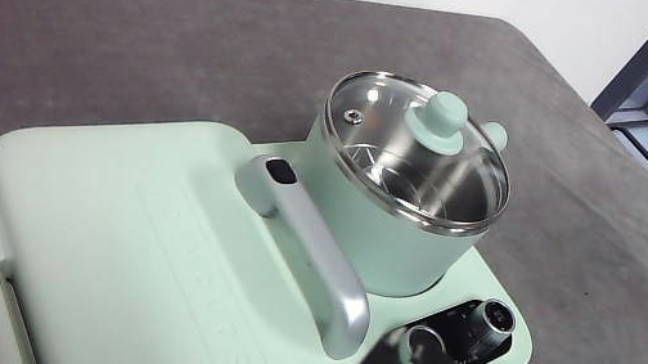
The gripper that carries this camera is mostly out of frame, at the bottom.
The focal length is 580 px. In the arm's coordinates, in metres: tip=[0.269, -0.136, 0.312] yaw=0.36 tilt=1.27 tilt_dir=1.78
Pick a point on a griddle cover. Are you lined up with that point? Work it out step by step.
Griddle cover: pixel (140, 313)
Spot straight below the gripper: below the image
Gap right in the image ≈ -0.069 m
Gap up in the image ≈ 0.128 m
Image right, in the arm's axes = (cos(yaw), sin(yaw)) = (cos(0.36), sin(0.36)) = (0.936, 0.352)
Image up, in the arm's axes = (-sin(yaw), cos(yaw)) = (-0.352, 0.936)
Move = gap right × image right + gap up × image up = -0.069 × (0.936, 0.352) + 0.128 × (-0.352, 0.936) = (-0.110, 0.096) m
New position = tip + move = (0.269, -0.136) + (-0.110, 0.096) = (0.159, -0.040) m
Length of the move = √((-0.110)² + 0.096²) = 0.146 m
Lined up (within 0.02 m)? 0.146 ≥ 0.02, so no
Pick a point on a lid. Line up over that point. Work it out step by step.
Lid: pixel (418, 153)
Spot straight below the gripper: below the image
Gap right in the image ≈ 0.068 m
Gap up in the image ≈ 0.284 m
Image right, in the arm's axes = (cos(yaw), sin(yaw)) = (cos(0.36), sin(0.36)) = (0.936, 0.352)
Image up, in the arm's axes = (-sin(yaw), cos(yaw)) = (-0.352, 0.936)
Move = gap right × image right + gap up × image up = 0.068 × (0.936, 0.352) + 0.284 × (-0.352, 0.936) = (-0.036, 0.290) m
New position = tip + move = (0.269, -0.136) + (-0.036, 0.290) = (0.233, 0.154) m
Length of the move = √((-0.036)² + 0.290²) = 0.292 m
Lined up already (within 0.02 m)? 0.292 ≥ 0.02, so no
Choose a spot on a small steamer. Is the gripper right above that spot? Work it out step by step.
Small steamer: pixel (385, 255)
Spot straight below the gripper: below the image
Gap right in the image ≈ 0.064 m
Gap up in the image ≈ 0.218 m
Image right, in the arm's axes = (cos(yaw), sin(yaw)) = (cos(0.36), sin(0.36)) = (0.936, 0.352)
Image up, in the arm's axes = (-sin(yaw), cos(yaw)) = (-0.352, 0.936)
Move = gap right × image right + gap up × image up = 0.064 × (0.936, 0.352) + 0.218 × (-0.352, 0.936) = (-0.017, 0.227) m
New position = tip + move = (0.269, -0.136) + (-0.017, 0.227) = (0.252, 0.091) m
Length of the move = √((-0.017)² + 0.227²) = 0.228 m
Lined up (within 0.02 m)? 0.228 ≥ 0.02, so no
